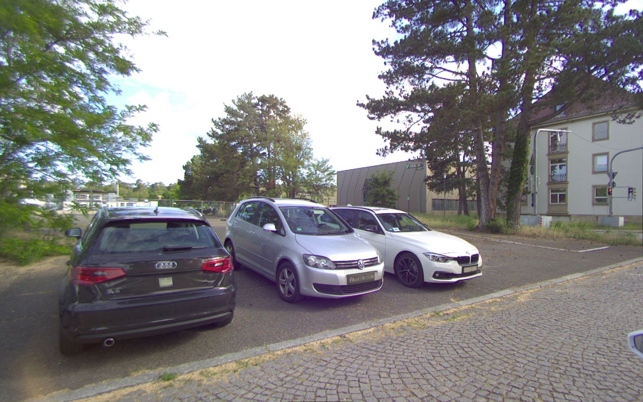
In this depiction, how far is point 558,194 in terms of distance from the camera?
144ft

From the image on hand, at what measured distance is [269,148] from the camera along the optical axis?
170 feet

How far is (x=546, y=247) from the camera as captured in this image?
464 inches

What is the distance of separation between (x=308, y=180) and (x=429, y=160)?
1853 cm

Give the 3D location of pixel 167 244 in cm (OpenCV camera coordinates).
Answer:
(-165, 41, 348)

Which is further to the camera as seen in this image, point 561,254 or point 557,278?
point 561,254

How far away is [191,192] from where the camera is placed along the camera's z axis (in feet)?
256

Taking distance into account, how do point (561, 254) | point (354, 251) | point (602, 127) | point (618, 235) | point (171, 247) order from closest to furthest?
point (171, 247)
point (354, 251)
point (561, 254)
point (618, 235)
point (602, 127)

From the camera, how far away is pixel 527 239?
1431 cm

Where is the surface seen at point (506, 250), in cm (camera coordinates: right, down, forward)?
(604, 150, 1094)

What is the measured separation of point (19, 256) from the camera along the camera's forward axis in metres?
7.02

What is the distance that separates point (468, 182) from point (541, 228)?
24320 mm

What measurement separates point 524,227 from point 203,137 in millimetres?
41550

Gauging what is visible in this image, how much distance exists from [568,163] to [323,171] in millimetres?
30253

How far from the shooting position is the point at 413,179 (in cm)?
5984

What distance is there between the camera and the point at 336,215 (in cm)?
665

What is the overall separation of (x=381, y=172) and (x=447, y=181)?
1061cm

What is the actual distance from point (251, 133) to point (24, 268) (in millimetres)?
44987

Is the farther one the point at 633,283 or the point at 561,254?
the point at 561,254

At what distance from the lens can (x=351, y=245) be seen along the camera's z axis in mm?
5413

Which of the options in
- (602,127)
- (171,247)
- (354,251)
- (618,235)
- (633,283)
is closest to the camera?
(171,247)

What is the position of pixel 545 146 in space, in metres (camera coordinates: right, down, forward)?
(27.93, -6.84, 41.55)

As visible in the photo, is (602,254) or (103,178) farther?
(602,254)
